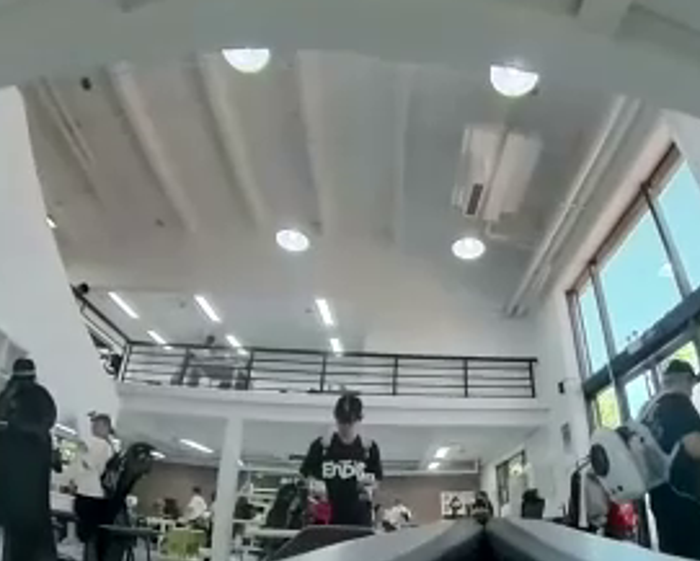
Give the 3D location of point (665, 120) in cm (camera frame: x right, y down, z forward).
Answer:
(308.4, -182.2, 305.7)

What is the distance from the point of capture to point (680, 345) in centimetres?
297.4

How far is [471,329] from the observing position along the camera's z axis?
22.259 ft

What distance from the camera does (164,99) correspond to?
19.503 ft

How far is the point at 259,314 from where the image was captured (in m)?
7.55

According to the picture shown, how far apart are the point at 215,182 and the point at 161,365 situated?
3.39 m

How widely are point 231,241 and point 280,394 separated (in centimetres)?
322.7

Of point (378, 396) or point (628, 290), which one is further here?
point (378, 396)

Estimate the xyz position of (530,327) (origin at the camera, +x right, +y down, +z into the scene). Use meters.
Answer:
(3.349, 0.839, 6.711)

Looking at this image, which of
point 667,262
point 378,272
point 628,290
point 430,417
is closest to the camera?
point 667,262

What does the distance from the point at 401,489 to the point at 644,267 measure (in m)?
5.94

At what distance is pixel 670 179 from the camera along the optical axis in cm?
339.7

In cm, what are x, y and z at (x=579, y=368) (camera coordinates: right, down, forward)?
(348.2, 132.7, 514.6)

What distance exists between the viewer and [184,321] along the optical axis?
792.7 cm

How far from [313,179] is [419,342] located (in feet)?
10.89

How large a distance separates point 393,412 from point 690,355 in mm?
4409

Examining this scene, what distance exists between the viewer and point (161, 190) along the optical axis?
7.26 m

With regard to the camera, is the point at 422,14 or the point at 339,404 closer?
the point at 422,14

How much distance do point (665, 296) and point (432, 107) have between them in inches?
155.70

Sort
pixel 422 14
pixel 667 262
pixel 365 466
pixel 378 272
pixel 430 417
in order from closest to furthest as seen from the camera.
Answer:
pixel 422 14 < pixel 365 466 < pixel 667 262 < pixel 430 417 < pixel 378 272

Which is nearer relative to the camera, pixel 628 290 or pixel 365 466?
pixel 365 466

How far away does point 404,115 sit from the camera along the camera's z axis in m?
5.35

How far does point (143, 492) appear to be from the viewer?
6.98m
